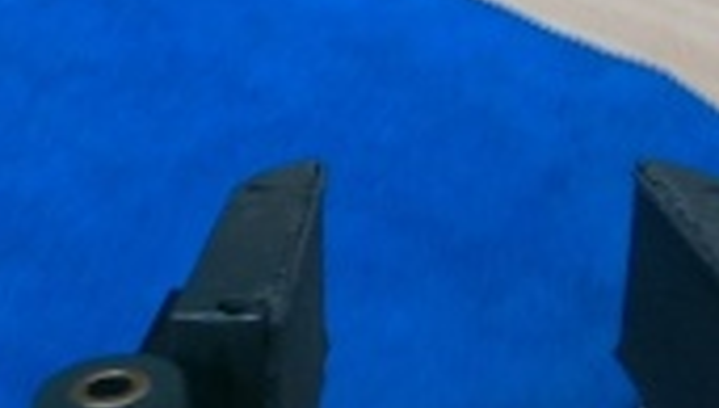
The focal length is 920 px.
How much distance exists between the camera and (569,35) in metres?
0.238

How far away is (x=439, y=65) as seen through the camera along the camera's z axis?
232mm

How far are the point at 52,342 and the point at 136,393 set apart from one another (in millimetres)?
125

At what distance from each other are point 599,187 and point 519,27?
0.182 ft

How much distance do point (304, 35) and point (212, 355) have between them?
0.174m

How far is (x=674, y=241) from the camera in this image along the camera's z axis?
8.8 centimetres

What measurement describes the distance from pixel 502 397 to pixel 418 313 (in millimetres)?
25

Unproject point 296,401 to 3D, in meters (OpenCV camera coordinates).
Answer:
(-0.005, 0.017, 0.082)

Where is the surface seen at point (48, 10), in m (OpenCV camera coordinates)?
(-0.081, -0.051, 0.242)

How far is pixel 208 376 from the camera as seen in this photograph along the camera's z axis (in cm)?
7.5

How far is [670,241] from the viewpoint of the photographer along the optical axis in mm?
89

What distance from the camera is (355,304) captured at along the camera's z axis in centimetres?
19.1

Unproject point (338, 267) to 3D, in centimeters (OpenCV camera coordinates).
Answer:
(-0.4, 1.3, 19.7)

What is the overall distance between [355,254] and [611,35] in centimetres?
9.8

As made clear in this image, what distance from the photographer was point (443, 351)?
0.184 m

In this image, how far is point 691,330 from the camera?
8.3 cm

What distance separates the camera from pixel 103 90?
22.6cm
